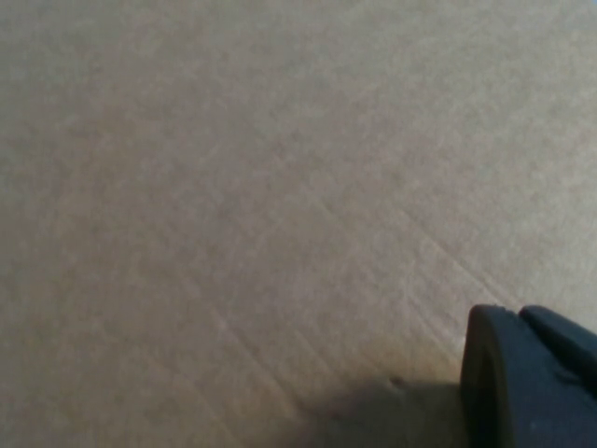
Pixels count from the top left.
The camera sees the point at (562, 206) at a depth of 170 mm.
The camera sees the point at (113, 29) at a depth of 187 mm.
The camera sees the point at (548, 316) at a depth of 112 mm.
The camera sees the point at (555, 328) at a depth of 105 mm.
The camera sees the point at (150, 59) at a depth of 181 mm.
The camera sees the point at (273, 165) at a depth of 161 mm.
